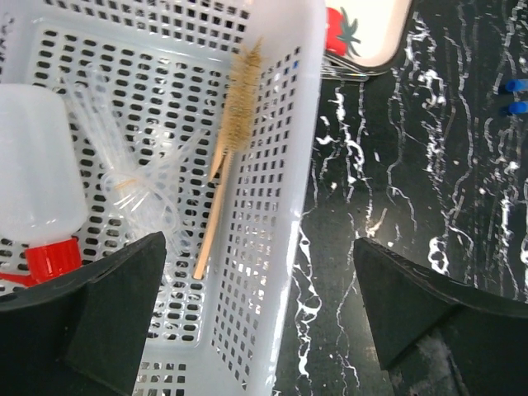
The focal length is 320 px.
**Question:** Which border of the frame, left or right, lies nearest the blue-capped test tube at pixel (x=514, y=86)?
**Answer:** Right.

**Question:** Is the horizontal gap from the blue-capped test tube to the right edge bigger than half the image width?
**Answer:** No.

